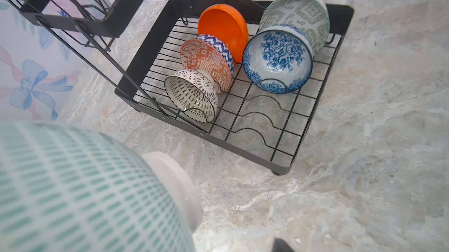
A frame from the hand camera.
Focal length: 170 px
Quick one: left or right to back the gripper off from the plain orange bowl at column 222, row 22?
left
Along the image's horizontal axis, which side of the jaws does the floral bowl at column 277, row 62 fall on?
right
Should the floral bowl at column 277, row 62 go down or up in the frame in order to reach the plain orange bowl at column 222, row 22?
up
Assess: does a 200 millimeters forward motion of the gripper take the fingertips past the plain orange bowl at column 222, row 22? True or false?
false
